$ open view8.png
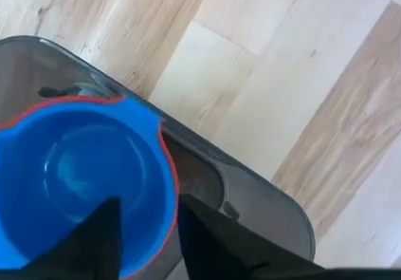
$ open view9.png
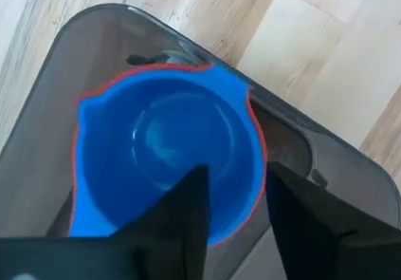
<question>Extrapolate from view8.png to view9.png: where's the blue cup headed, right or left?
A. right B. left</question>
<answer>A</answer>
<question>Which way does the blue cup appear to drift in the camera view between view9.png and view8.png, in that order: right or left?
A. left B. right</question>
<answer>A</answer>
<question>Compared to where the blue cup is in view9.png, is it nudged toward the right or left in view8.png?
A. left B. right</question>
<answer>A</answer>
